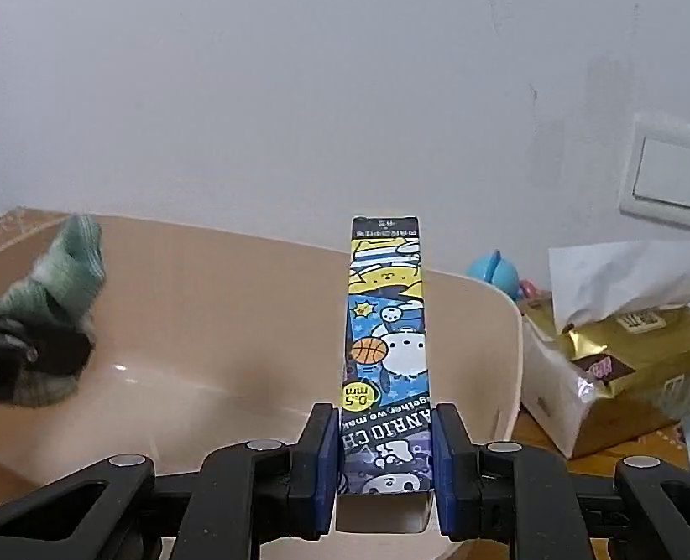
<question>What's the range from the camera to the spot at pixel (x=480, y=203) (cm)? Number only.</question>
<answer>54.8</answer>
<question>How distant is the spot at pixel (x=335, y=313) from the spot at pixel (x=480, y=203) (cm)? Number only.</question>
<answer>24.4</answer>
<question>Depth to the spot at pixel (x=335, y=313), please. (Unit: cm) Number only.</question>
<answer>35.8</answer>
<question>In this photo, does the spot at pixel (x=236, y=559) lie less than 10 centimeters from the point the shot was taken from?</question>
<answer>yes</answer>
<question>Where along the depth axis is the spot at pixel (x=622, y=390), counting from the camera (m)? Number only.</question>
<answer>0.342</answer>
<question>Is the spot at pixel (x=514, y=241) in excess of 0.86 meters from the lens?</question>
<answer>no</answer>
